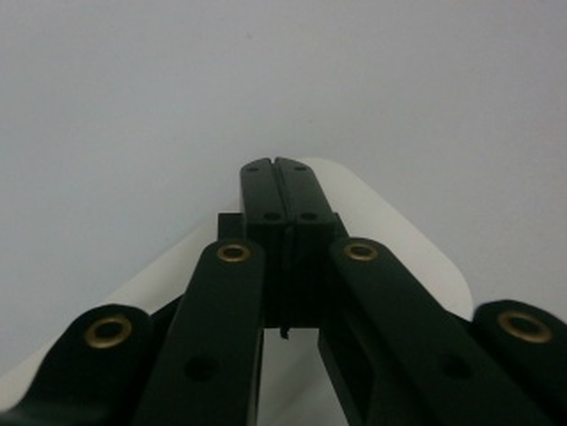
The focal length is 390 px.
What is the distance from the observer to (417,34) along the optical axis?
19.2 cm

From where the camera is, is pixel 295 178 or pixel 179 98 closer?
pixel 295 178

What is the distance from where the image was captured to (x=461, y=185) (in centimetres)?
15.6

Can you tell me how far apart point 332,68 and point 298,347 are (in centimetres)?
12.8

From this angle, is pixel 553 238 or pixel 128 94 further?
pixel 128 94

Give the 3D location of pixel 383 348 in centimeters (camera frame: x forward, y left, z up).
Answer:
(5.9, -1.5, -2.0)

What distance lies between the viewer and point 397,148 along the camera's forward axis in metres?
0.16

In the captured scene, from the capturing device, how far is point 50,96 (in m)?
0.17

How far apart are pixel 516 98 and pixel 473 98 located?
0.059ft

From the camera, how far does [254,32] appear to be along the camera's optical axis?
0.19m

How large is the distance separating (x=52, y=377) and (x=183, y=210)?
10.0 centimetres

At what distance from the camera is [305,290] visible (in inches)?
3.49

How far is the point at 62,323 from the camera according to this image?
127mm

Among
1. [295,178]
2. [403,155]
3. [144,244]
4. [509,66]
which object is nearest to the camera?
[295,178]

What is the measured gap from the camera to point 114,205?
14.7 centimetres

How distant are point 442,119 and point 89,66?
0.17 m

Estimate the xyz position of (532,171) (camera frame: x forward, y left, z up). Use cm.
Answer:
(16.0, -9.7, 1.6)

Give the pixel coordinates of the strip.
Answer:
[403,247]
